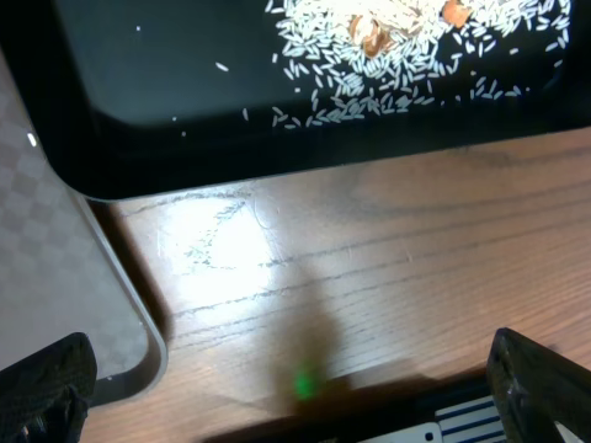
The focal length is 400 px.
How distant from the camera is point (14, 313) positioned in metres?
0.249

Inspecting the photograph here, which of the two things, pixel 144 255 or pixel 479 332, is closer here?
pixel 144 255

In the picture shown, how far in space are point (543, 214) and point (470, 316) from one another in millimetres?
87

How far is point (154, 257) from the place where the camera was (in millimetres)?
244

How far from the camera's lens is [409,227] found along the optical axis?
0.833ft

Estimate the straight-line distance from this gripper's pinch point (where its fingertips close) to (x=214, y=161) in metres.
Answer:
0.132

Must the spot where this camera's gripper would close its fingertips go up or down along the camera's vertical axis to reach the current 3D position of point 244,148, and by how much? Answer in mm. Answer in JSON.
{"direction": "up", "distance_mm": 73}

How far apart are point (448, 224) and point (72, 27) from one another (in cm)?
23.4

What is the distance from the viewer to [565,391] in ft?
0.235

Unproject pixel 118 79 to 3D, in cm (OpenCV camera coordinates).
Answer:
(-8.8, -7.1, 19.5)

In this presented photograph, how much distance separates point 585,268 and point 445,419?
0.148 m

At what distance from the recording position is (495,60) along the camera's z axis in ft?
0.692

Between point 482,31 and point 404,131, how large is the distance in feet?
0.205

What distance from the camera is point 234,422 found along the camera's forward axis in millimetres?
315

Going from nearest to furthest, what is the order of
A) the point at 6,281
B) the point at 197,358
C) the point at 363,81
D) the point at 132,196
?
the point at 132,196 → the point at 363,81 → the point at 6,281 → the point at 197,358

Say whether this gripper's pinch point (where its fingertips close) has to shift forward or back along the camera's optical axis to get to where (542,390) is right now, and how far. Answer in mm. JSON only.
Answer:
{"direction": "back", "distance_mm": 17}

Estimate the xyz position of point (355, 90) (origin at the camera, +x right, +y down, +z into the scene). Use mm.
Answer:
(31, -69, 210)

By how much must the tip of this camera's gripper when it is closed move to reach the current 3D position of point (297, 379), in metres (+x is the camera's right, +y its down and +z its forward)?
(0.004, 0.085, 0.207)

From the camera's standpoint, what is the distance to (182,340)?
27.4 cm

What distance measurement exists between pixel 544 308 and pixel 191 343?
0.842ft

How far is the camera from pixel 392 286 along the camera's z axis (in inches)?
10.73

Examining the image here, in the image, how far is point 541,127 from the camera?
0.641 ft

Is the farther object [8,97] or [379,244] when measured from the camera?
[379,244]

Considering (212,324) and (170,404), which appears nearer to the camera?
(212,324)

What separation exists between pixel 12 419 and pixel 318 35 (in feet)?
0.621

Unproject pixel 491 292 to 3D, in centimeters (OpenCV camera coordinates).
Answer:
(13.8, 5.0, 28.4)

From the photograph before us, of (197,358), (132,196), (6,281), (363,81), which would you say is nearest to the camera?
(132,196)
